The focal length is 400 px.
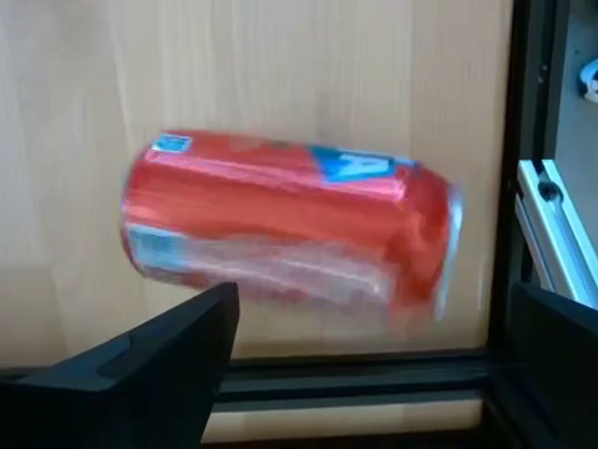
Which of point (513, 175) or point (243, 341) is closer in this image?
point (513, 175)

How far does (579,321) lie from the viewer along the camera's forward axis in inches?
2.92

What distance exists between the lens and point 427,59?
199mm

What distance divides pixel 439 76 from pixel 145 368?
19.2 centimetres

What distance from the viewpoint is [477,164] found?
21.0 cm

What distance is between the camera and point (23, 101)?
0.21 m

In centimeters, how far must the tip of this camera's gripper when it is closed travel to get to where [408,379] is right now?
14.2

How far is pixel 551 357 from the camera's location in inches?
3.22

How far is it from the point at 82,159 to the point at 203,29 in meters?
0.09

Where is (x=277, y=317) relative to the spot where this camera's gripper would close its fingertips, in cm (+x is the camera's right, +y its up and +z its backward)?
(-3.1, -3.3, -12.3)

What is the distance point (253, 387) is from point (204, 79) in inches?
6.37

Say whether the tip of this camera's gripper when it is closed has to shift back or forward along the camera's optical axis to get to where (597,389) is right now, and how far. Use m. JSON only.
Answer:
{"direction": "back", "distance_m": 0.039}

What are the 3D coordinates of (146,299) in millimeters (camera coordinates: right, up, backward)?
(-84, -42, -229)

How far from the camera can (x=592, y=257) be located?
0.17 m

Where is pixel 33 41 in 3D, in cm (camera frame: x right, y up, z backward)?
(-12.5, 8.6, -20.0)

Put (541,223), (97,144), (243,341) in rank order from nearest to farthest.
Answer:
(541,223), (97,144), (243,341)

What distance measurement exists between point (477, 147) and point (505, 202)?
0.115ft

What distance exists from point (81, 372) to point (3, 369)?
0.23m

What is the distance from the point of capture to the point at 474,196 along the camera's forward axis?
21.4cm

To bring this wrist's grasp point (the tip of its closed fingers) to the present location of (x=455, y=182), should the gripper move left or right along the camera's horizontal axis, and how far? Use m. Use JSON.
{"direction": "right", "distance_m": 0.066}

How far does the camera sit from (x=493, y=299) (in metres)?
0.23

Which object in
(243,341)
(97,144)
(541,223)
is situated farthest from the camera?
(243,341)

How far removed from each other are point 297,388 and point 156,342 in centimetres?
16.6

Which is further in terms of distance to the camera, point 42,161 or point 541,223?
point 42,161

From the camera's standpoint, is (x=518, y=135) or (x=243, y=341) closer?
(x=518, y=135)

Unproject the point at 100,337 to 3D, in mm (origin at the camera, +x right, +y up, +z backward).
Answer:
(-111, -63, -235)

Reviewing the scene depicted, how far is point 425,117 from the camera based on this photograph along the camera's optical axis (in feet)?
0.67
